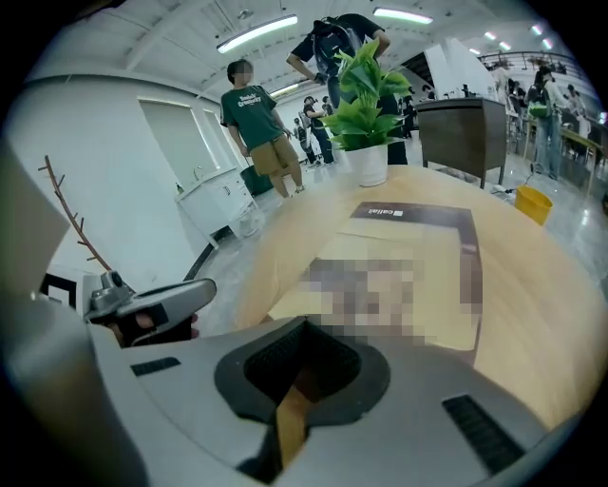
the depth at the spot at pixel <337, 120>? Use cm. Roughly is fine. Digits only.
27
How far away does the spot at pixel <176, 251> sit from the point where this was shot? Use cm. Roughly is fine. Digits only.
123
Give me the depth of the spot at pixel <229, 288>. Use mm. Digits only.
997
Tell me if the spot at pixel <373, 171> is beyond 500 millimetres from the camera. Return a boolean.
false
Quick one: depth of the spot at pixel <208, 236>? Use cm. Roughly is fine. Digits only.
168
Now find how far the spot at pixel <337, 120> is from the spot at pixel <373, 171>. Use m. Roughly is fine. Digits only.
0.15
